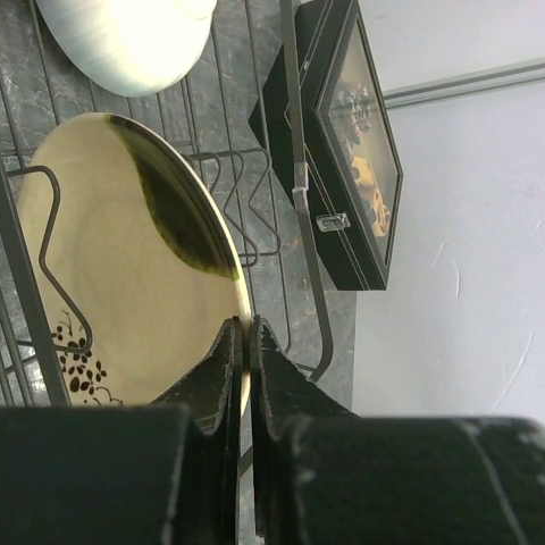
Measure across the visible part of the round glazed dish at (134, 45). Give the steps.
Actual size ≈ 8.6 cm
Edges: (61, 48), (203, 48)
Apparent size = 203 - 61 = 142 px
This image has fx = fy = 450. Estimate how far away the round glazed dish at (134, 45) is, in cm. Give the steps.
Distance = focal length × actual size / apparent size = 450 × 8.6 / 142 = 27.3 cm
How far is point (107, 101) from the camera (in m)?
0.310
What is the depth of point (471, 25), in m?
0.679
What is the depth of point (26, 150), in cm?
25.8
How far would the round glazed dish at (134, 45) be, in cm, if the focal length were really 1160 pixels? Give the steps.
Distance = focal length × actual size / apparent size = 1160 × 8.6 / 142 = 70.3 cm
